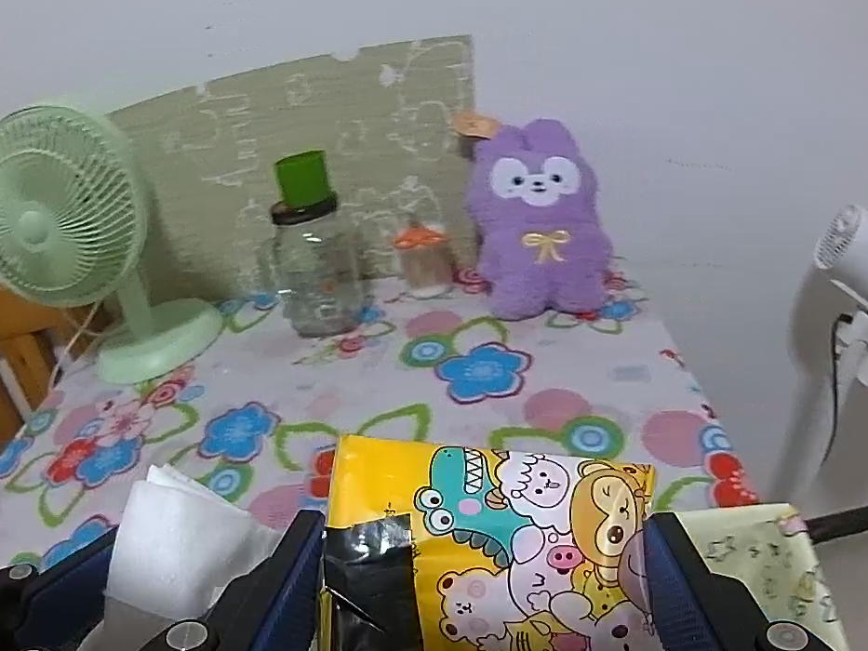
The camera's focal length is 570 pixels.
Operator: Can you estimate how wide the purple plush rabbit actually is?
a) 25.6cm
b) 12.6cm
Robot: b)
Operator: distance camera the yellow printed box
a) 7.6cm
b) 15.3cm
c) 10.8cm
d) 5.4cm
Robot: c)
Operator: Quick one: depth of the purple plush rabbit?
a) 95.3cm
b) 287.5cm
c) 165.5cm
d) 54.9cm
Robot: d)
